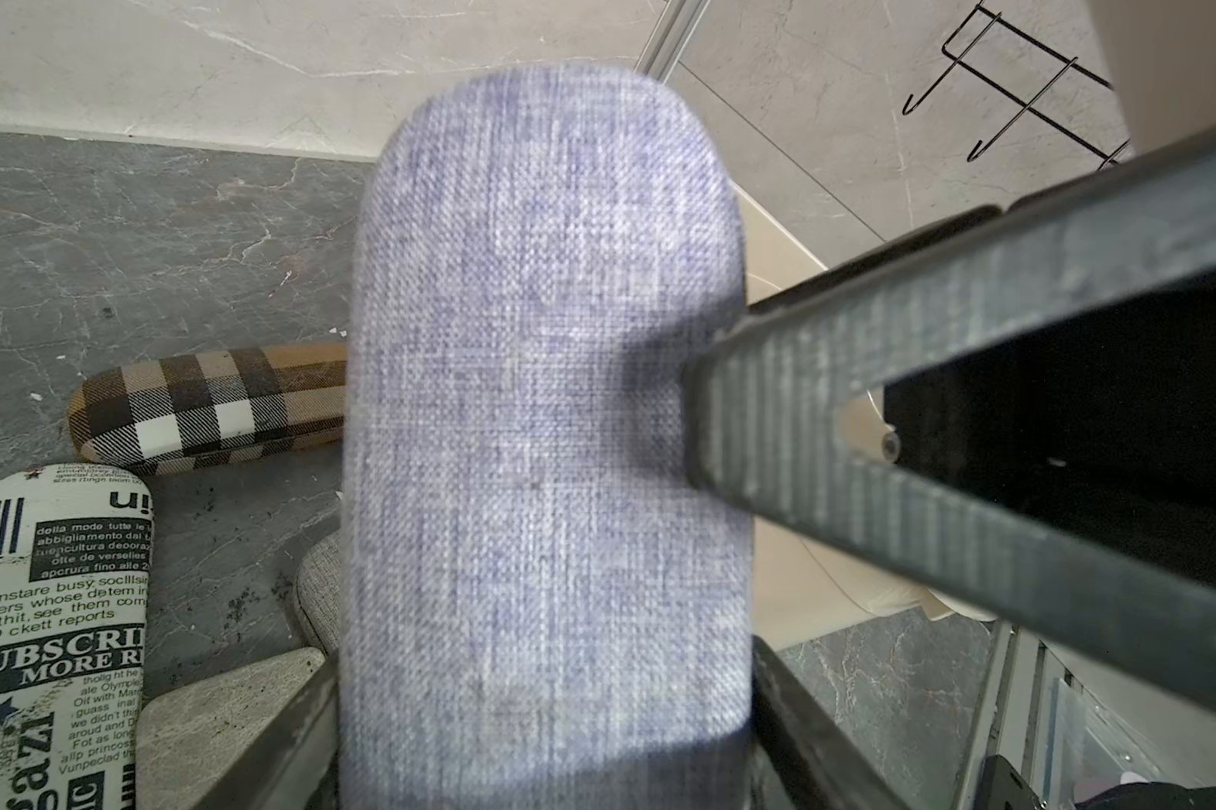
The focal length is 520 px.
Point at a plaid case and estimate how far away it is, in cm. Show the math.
Position in the image: (211, 409)
Edge pixels: (201, 353), (219, 464)
Size in the image = sqrt((219 - 201)^2 + (464 - 353)^2) = 112 px
Physical size: about 6.0 cm
Depth = focal length * physical size / size in the image = 520 * 6.0 / 112 = 27.9 cm
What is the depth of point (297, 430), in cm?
29.8
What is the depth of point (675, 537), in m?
0.073
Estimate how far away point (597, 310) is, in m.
0.071
